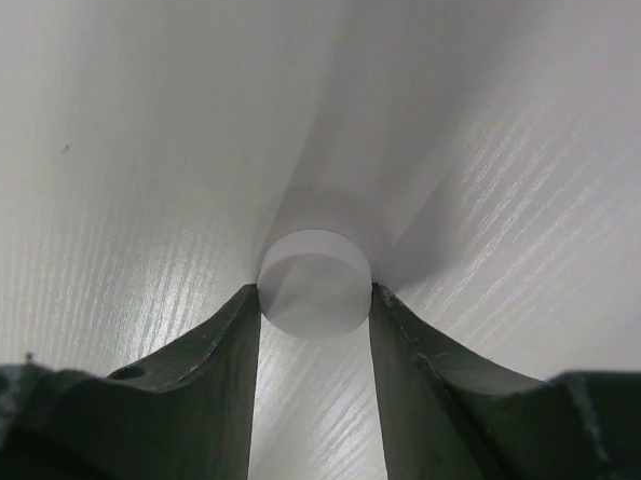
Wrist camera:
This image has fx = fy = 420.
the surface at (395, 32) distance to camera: 11 cm
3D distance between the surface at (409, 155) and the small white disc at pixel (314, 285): 5 cm
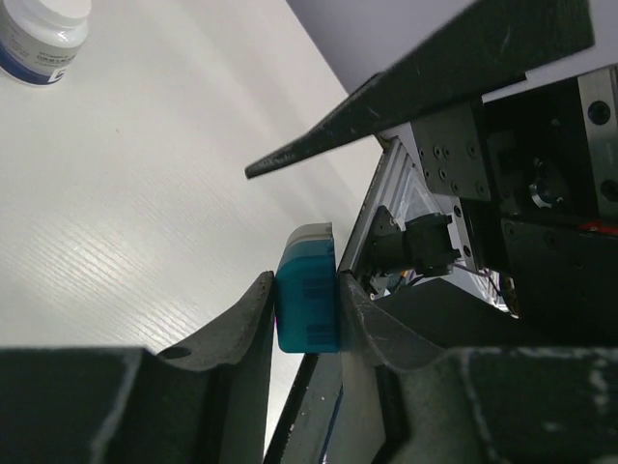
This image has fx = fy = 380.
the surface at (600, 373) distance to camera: 3 cm
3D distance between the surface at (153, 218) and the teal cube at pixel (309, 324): 27 cm
